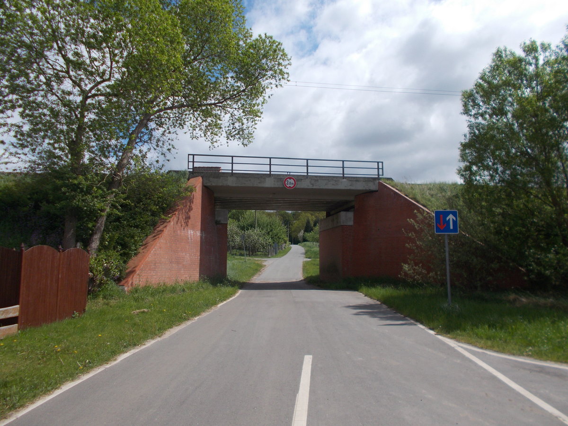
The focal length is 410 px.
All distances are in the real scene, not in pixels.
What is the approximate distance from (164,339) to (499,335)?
6828 mm

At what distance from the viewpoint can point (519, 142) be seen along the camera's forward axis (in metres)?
12.6

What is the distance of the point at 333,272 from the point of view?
88.6ft

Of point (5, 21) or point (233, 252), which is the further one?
point (233, 252)

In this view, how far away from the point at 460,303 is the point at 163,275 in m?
10.9

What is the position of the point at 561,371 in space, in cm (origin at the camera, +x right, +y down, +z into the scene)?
(418, 238, 611)

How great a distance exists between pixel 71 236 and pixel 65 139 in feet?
10.6

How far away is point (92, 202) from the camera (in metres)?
13.1

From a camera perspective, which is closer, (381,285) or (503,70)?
(503,70)

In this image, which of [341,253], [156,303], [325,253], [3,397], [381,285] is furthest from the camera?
[325,253]

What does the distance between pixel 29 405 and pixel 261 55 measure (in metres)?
16.4

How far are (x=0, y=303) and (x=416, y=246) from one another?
52.0 feet

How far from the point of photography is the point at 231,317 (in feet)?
37.4

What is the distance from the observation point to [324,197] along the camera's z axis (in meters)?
25.4

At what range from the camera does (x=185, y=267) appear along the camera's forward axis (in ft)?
61.3

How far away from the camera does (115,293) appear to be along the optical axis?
41.6ft

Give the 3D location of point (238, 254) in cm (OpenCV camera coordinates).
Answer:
(-762, 691, 6769)

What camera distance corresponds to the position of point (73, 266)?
985 centimetres

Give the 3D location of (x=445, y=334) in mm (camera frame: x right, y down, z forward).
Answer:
(3494, 2634, 8773)

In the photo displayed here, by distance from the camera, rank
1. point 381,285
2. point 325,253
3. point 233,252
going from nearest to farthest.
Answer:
1. point 381,285
2. point 325,253
3. point 233,252

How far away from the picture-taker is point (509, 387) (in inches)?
209

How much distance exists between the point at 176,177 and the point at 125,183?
16.7ft
